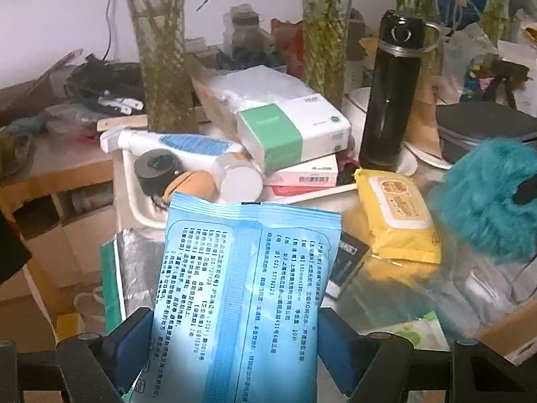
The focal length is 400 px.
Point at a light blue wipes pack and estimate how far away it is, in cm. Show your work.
Pixel: (246, 273)
Endpoints: (154, 312), (316, 334)
Size in the image = √((316 - 154)² + (334 - 312)²) = 163 px
True size ≈ 5.9 cm
Distance = focal length × true size / size in the image = 400 × 5.9 / 163 = 14.5 cm
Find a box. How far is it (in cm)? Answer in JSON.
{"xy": [290, 132], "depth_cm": 49.2}
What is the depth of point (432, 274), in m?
0.424
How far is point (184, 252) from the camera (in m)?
0.153
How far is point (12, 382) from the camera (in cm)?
6.7
